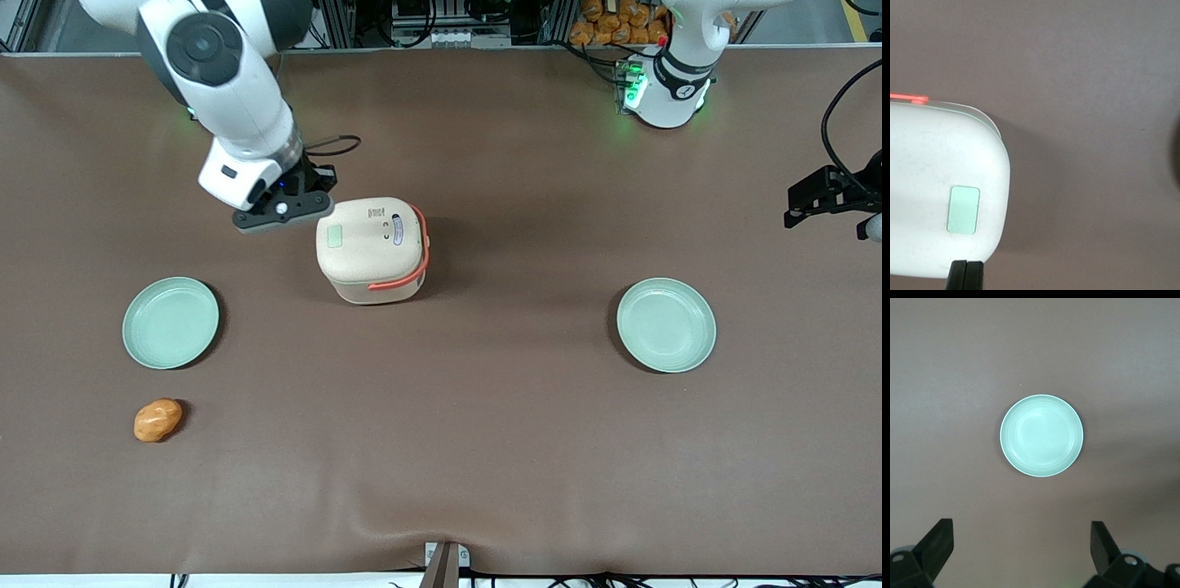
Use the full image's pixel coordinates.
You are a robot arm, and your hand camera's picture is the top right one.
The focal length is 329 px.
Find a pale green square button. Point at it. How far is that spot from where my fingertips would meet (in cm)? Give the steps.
Where the fingertips would meet: pixel (970, 270), depth ≈ 15.5 cm
Pale green square button: pixel (963, 209), depth ≈ 28.5 cm
Ahead = object depth − fingertip depth = 28.5 − 15.5 = 13.0 cm
Right of the fingertips ≈ -1.4 cm
Down from the fingertips ≈ -0.8 cm
Total distance = √(ahead² + right² + down²) = √(13.0² + (-1.4)² + (-0.8)²) = 13.1 cm
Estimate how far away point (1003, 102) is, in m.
0.444
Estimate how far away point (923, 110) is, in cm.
28.0
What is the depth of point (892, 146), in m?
0.275
